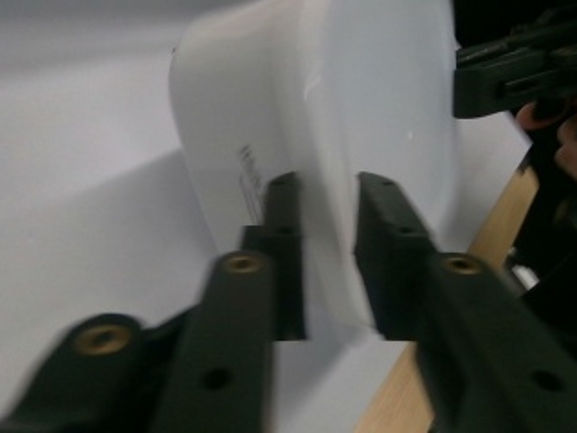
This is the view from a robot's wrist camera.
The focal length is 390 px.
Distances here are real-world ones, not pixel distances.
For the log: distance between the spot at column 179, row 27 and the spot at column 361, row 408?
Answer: roughly 21.7 centimetres
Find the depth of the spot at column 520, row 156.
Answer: roughly 41.7 centimetres
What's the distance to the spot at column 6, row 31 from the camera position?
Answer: roughly 16.2 centimetres
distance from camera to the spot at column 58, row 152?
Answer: roughly 15.3 centimetres
